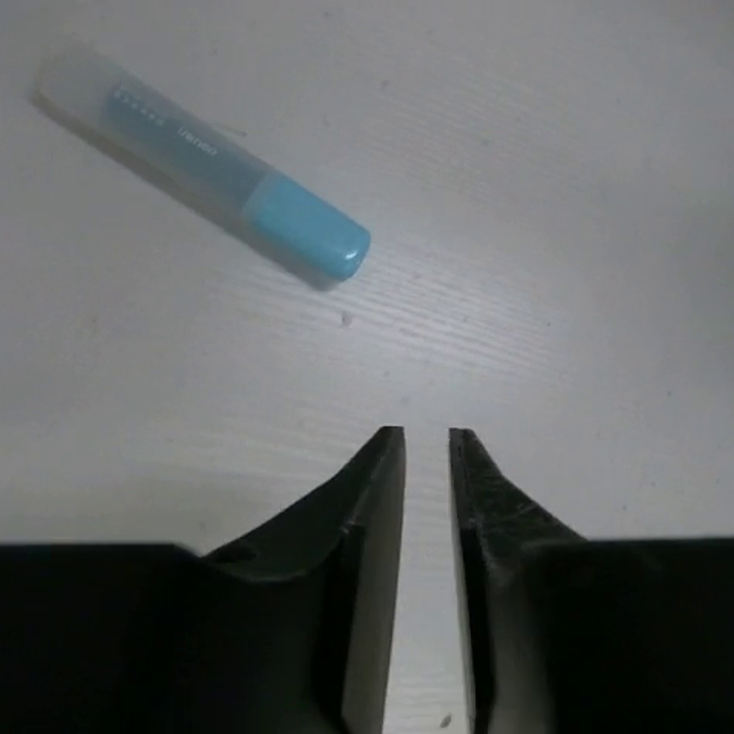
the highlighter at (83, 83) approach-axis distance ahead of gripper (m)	0.128
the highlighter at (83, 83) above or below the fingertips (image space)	above
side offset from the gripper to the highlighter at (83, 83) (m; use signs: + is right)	-0.121
